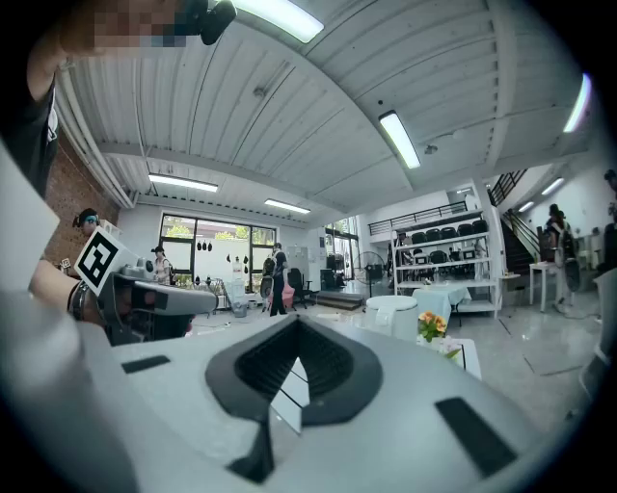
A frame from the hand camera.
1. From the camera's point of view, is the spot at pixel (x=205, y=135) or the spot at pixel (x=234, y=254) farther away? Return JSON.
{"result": "spot at pixel (x=234, y=254)"}
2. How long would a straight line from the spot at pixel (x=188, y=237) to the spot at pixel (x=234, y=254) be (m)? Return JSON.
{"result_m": 1.5}
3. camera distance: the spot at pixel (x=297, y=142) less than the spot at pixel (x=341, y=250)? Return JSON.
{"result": true}
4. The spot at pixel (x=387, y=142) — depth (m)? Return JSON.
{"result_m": 1.7}
